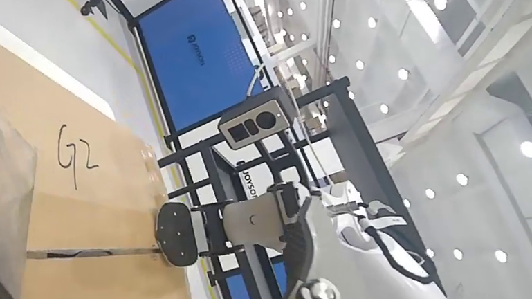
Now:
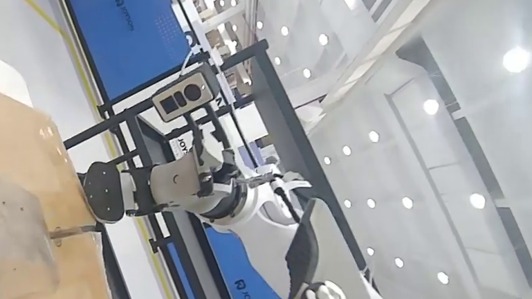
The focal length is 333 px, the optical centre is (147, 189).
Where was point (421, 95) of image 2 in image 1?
[517, 136]
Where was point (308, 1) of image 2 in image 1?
[386, 35]
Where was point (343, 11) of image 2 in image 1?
[426, 45]
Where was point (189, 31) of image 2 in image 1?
[258, 65]
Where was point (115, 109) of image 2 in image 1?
[183, 140]
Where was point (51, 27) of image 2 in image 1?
[126, 62]
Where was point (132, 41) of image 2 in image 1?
[201, 75]
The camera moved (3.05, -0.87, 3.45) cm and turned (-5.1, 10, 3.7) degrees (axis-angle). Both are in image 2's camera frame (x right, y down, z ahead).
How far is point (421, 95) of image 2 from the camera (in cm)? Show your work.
Match in image 1: (517, 136)
Lens distortion: too large to triangulate
Depth ≈ 390.9 cm
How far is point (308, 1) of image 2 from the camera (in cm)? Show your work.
Match in image 1: (386, 35)
Lens distortion: too large to triangulate
Depth ≈ 456.1 cm
